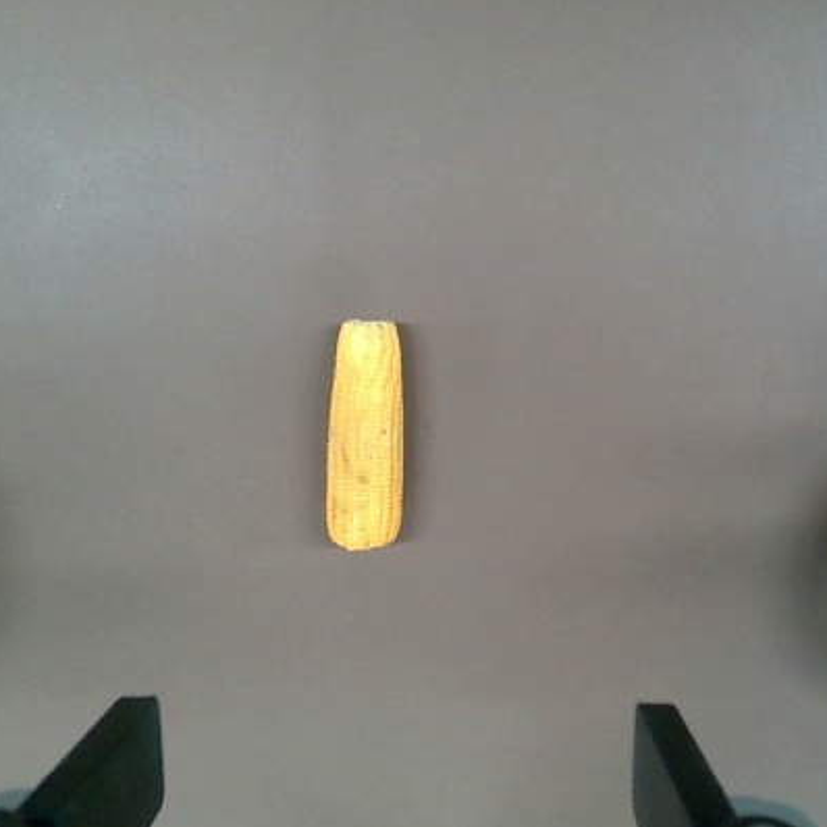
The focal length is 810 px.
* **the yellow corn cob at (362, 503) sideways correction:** 5 cm to the left
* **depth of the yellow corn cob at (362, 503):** 53 cm
